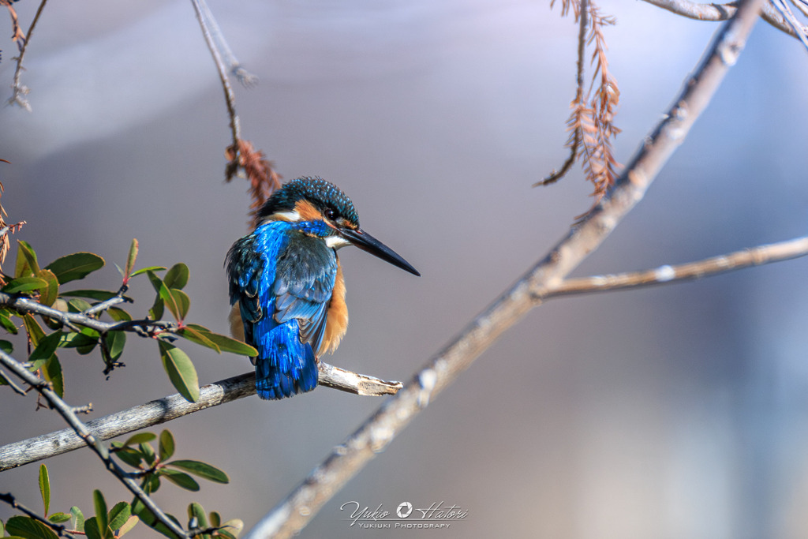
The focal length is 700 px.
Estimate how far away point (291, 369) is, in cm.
31.5
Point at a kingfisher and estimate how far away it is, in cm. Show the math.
Pixel: (297, 282)
Opposite edges: (267, 398), (321, 178)
Size in pixels = sqrt((321 - 267)**2 + (398 - 178)**2) = 227 px
Actual size ~ 11.5 cm
Depth = focal length * actual size / size in pixels = 700 * 11.5 / 227 = 35.5 cm
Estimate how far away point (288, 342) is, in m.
0.324
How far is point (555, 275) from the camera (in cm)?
17.8
